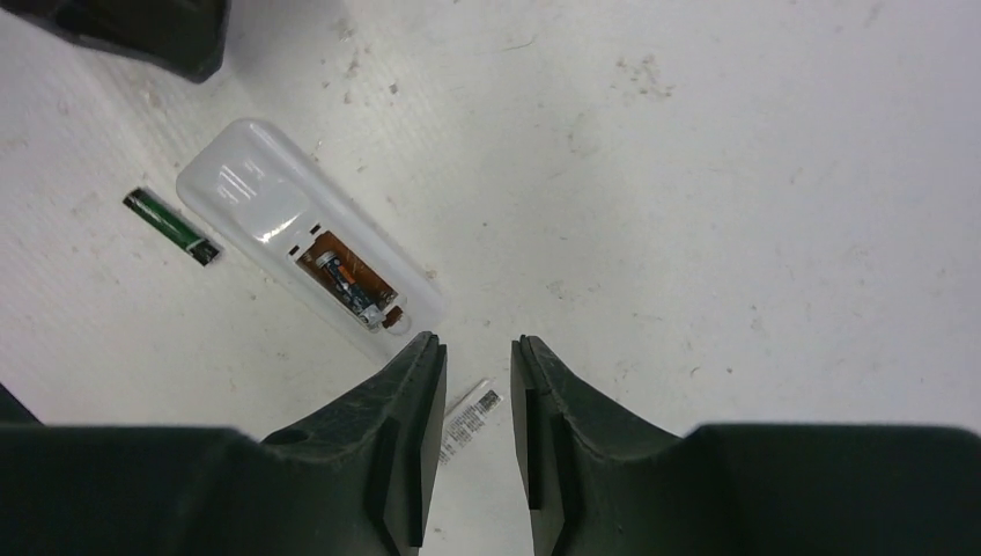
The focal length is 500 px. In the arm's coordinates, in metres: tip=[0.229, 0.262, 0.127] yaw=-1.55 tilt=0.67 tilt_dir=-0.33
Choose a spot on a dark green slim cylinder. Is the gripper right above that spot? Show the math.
Dark green slim cylinder: at (141, 202)
Going straight down, the gripper lands at: (418, 255)
Offset right in the image ≈ -0.121 m
Offset up in the image ≈ 0.033 m
Image right, in the arm's axes = (cos(yaw), sin(yaw)) = (cos(-1.55), sin(-1.55)) = (0.021, -1.000)
Image up, in the arm's axes = (-sin(yaw), cos(yaw)) = (1.000, 0.021)
Move = offset right × image right + offset up × image up = -0.121 × (0.021, -1.000) + 0.033 × (1.000, 0.021) = (0.030, 0.122) m
Target = tip + move = (0.229, 0.262) + (0.030, 0.122) = (0.259, 0.384) m
Length of the move = √(0.030² + 0.122²) = 0.126 m
Lined up (within 0.02 m)? 0.126 ≥ 0.02, so no
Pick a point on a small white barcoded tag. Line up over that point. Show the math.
Small white barcoded tag: at (464, 419)
Going straight down, the gripper lands at: (418, 255)
Offset right in the image ≈ 0.023 m
Offset up in the image ≈ -0.097 m
Image right, in the arm's axes = (cos(yaw), sin(yaw)) = (cos(-1.55), sin(-1.55)) = (0.021, -1.000)
Image up, in the arm's axes = (-sin(yaw), cos(yaw)) = (1.000, 0.021)
Move = offset right × image right + offset up × image up = 0.023 × (0.021, -1.000) + (-0.097) × (1.000, 0.021) = (-0.097, -0.025) m
Target = tip + move = (0.229, 0.262) + (-0.097, -0.025) = (0.132, 0.237) m
Length of the move = √((-0.097)² + (-0.025)²) = 0.100 m
Lined up to begin with (within 0.02 m)? 0.100 ≥ 0.02, so no
